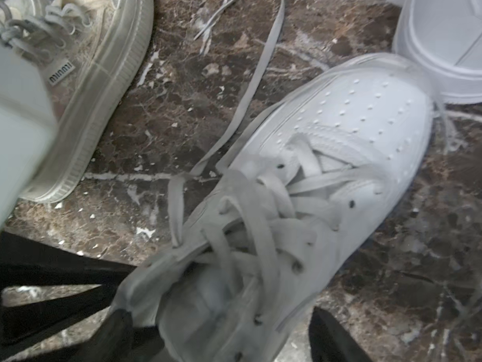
End effector frame, image vertical: up or down toward the shoe at (x=313, y=172)?
It's up.

Relative to the gripper, how far over to the left or right is the shoe at (x=313, y=172) in inches?
That's 1.9 inches to the right.

From the fingertips, how far forward (along the gripper axis) is the shoe at (x=313, y=172) in inches?
2.2 inches or so.

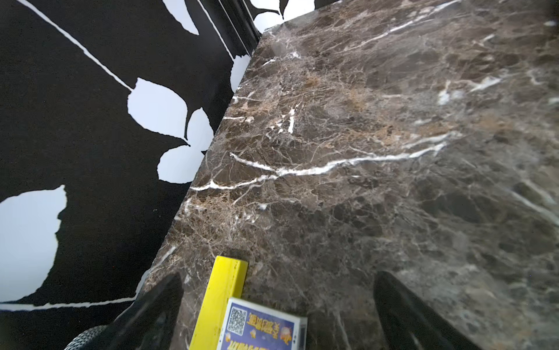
End effector frame, image vertical: up or down toward the yellow box at (x=221, y=297)?
It's down.

Relative to the gripper, how far over to the left or right is the yellow box at (x=221, y=297) in inches?
That's 1.7 inches to the left.

From the fingertips, how far forward (along the gripper axis) is the blue card pack at (x=260, y=327) in inches?
0.5 inches or so.

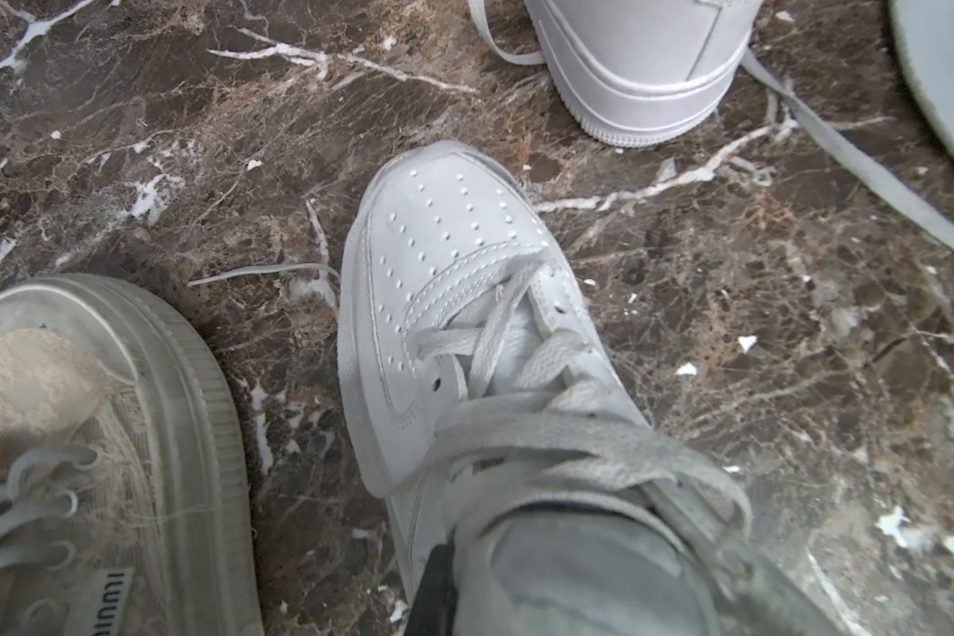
End effector frame, image vertical: up or down toward the white perforated leather sneaker at (x=447, y=240)?
It's up.

From the fingertips, how far forward (along the gripper axis) is the white perforated leather sneaker at (x=447, y=240) in inches?
3.2 inches or so.

